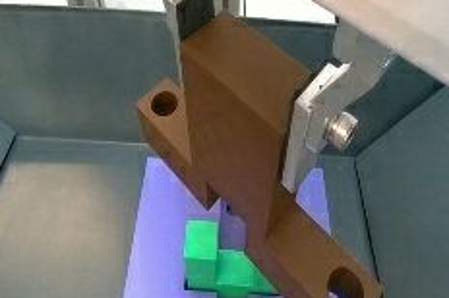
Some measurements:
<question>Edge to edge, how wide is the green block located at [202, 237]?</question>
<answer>2.8 cm</answer>
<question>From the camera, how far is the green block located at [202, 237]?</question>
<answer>28.6 cm</answer>
